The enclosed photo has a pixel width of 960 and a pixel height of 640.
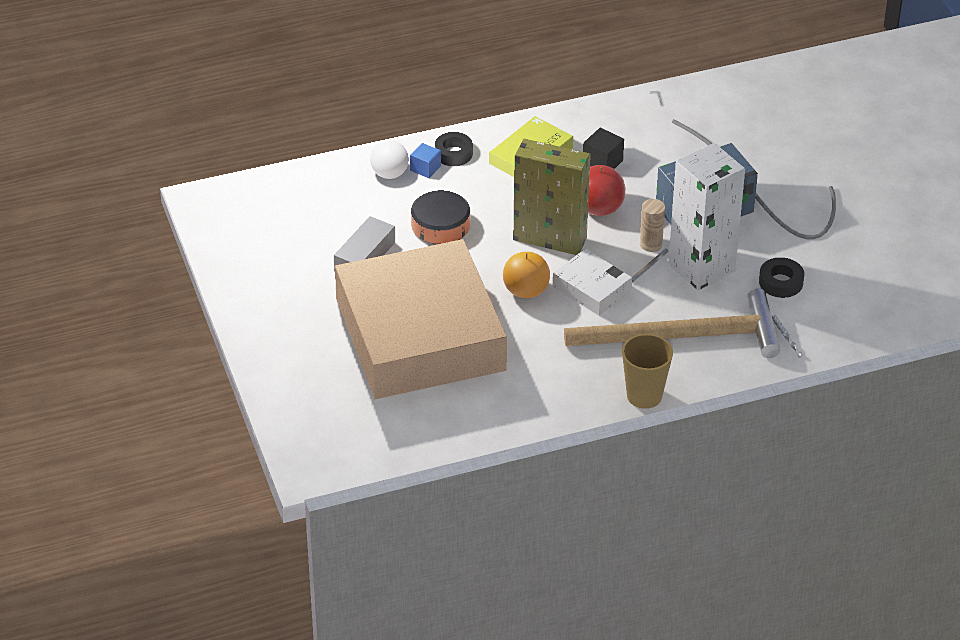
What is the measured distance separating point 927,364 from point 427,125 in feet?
6.732

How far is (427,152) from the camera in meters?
3.881

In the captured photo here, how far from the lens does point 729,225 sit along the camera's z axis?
12.049 feet

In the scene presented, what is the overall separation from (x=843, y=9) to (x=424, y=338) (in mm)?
2224

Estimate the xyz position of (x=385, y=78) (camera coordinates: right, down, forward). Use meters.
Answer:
(-0.190, -0.486, 5.346)

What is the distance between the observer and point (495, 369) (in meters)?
3.600

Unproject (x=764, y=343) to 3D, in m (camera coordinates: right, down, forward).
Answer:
(0.387, 0.032, 3.615)

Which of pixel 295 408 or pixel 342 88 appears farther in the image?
pixel 342 88

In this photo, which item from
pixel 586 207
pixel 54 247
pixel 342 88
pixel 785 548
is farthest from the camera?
pixel 342 88

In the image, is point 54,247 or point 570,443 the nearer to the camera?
point 570,443

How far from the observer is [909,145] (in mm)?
3946

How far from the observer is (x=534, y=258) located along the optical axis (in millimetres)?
3681

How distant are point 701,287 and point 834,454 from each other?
403mm

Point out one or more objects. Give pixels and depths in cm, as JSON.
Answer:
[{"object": "box", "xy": [592, 281], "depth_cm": 369.6}]

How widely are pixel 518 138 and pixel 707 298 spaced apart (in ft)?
1.340

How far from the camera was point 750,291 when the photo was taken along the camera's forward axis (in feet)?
12.101

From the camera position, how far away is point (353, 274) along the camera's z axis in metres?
3.647

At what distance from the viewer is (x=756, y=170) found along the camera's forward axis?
3.905m
